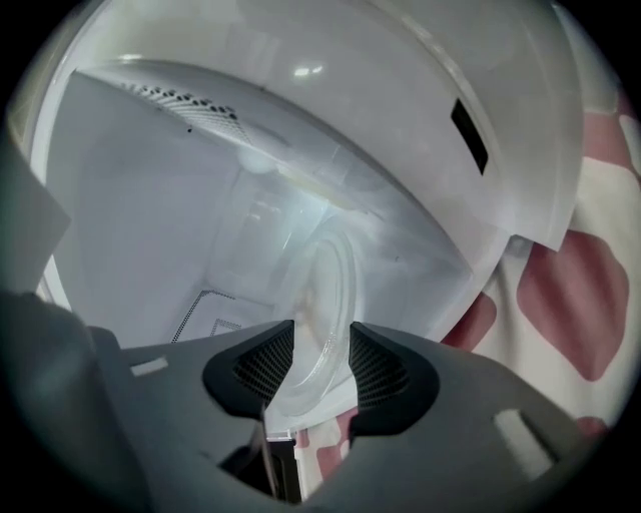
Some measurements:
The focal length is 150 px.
What is the distance between the point at x=286, y=332 and the point at x=282, y=349, measured point to point (millimetres)?
Roughly 11 mm.
Need to know the nearer one: the point at x=209, y=262 or the point at x=273, y=342.
Pretty sure it's the point at x=273, y=342.
Which is nearer to us in this shot, the point at x=225, y=224 or the point at x=360, y=343?
That would be the point at x=360, y=343.
